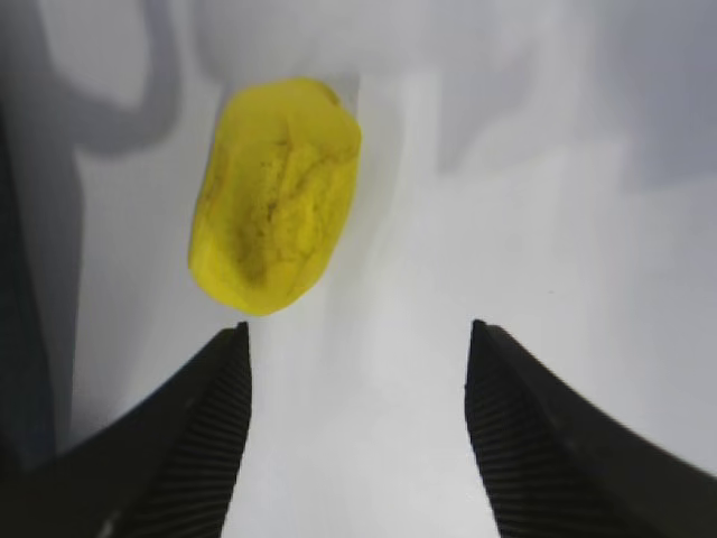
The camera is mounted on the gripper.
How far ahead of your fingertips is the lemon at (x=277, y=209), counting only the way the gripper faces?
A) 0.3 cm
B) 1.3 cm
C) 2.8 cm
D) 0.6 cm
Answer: C
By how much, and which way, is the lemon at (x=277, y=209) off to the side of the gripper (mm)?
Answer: left by 19 mm
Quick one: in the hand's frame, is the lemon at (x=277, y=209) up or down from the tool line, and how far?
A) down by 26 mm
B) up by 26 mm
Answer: B
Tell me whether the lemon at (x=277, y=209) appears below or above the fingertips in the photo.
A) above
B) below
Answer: A
